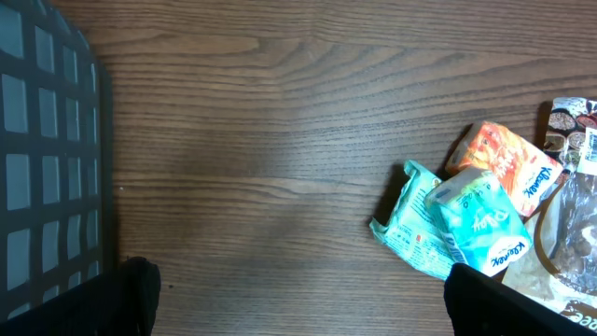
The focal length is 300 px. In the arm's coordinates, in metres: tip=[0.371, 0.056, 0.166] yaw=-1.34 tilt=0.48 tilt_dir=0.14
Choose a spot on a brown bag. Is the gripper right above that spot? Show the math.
Brown bag: pixel (574, 244)
Spot straight below the gripper: (289, 210)
Error right in the image ~ 0.236 m
Error up in the image ~ -0.023 m
Image right, in the arm's axes = (cos(yaw), sin(yaw)) = (cos(-1.34), sin(-1.34)) = (0.229, -0.973)
Image up, in the arm's axes = (-sin(yaw), cos(yaw)) = (0.973, 0.229)
Move = error right * image right + error up * image up = 0.236 * (0.229, -0.973) + (-0.023) * (0.973, 0.229) = (0.032, -0.235) m
New position = tip + move = (0.371, 0.056) + (0.032, -0.235) = (0.403, -0.179) m
Distance to move = sqrt(0.032**2 + (-0.235)**2) = 0.237 m
Lined up (within 0.02 m)? 0.237 >= 0.02, so no
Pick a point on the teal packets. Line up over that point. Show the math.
Teal packets: pixel (466, 224)
Spot straight below the gripper: (289, 210)
Error right in the image ~ 0.130 m
Error up in the image ~ -0.003 m
Image right, in the arm's axes = (cos(yaw), sin(yaw)) = (cos(-1.34), sin(-1.34)) = (0.229, -0.973)
Image up, in the arm's axes = (-sin(yaw), cos(yaw)) = (0.973, 0.229)
Move = error right * image right + error up * image up = 0.130 * (0.229, -0.973) + (-0.003) * (0.973, 0.229) = (0.027, -0.127) m
New position = tip + move = (0.371, 0.056) + (0.027, -0.127) = (0.398, -0.071) m
Distance to move = sqrt(0.027**2 + (-0.127)**2) = 0.130 m
Lined up before moving (within 0.02 m)? 0.130 >= 0.02, so no
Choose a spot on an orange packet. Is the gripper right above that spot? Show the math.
Orange packet: pixel (508, 160)
Spot straight below the gripper: (289, 210)
Error right in the image ~ 0.182 m
Error up in the image ~ 0.046 m
Image right, in the arm's axes = (cos(yaw), sin(yaw)) = (cos(-1.34), sin(-1.34)) = (0.229, -0.973)
Image up, in the arm's axes = (-sin(yaw), cos(yaw)) = (0.973, 0.229)
Move = error right * image right + error up * image up = 0.182 * (0.229, -0.973) + 0.046 * (0.973, 0.229) = (0.086, -0.167) m
New position = tip + move = (0.371, 0.056) + (0.086, -0.167) = (0.457, -0.111) m
Distance to move = sqrt(0.086**2 + (-0.167)**2) = 0.188 m
Lined up (within 0.02 m)? 0.188 >= 0.02, so no
